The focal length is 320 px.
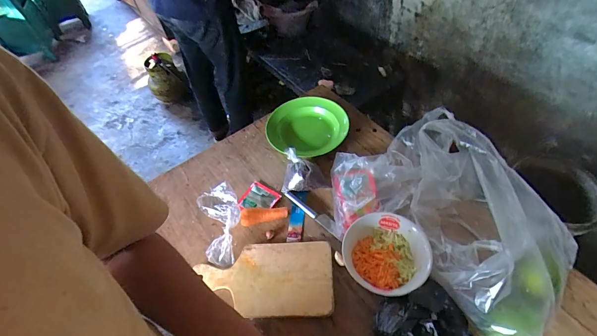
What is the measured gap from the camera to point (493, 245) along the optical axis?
1.827ft

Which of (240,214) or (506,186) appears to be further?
(240,214)

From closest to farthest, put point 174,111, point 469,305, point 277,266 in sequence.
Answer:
point 469,305
point 277,266
point 174,111

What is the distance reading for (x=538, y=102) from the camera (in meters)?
1.218

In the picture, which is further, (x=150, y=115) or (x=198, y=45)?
(x=150, y=115)

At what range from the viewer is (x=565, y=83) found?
1118mm

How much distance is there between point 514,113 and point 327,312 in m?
1.234

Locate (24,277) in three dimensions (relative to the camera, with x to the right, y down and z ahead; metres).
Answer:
(-0.147, 0.059, 0.171)

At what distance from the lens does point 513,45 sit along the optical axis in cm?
119.6

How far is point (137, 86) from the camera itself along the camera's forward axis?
7.617 ft

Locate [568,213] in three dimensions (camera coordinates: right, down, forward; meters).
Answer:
(1.074, 0.182, 1.269)

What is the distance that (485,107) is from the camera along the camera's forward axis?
1443 millimetres

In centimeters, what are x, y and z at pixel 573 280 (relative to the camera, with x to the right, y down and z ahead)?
(48.4, 19.8, 56.3)

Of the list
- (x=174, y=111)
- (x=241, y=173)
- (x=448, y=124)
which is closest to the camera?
(x=448, y=124)

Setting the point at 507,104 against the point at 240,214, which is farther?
the point at 507,104

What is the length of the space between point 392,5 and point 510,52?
0.520 m

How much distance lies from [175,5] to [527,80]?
1.364 meters

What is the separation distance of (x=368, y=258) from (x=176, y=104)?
6.035 ft

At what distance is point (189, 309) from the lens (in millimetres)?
366

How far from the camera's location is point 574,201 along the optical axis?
125.2cm

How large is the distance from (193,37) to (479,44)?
1.185 metres

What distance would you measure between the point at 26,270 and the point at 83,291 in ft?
0.139

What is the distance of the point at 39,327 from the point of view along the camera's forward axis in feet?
0.568
